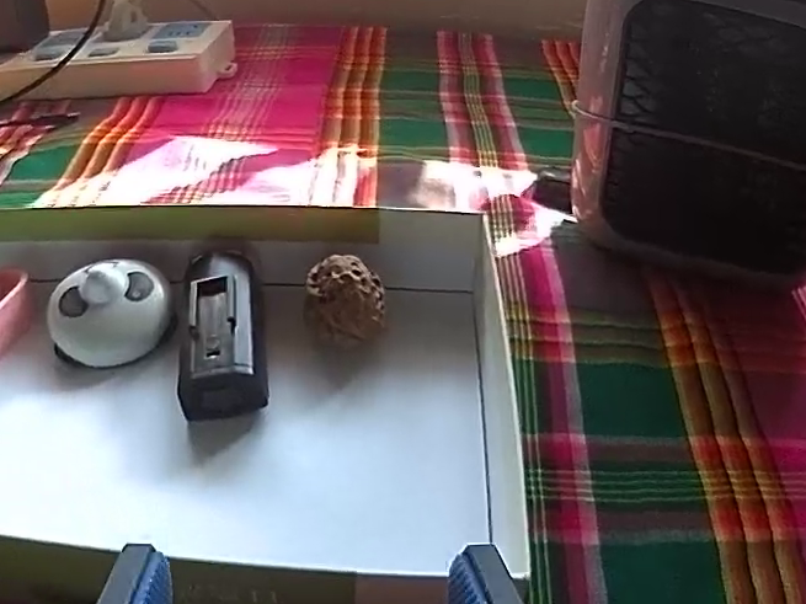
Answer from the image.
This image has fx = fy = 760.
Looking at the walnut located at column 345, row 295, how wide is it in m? 0.026
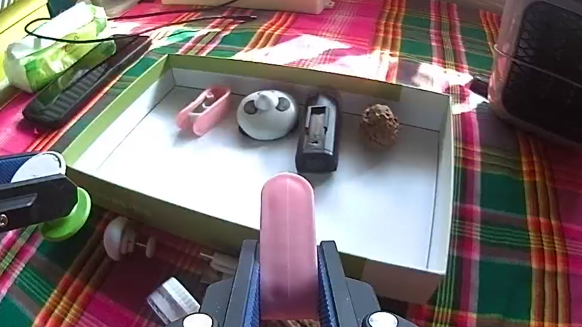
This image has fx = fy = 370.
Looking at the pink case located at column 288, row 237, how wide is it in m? 0.017
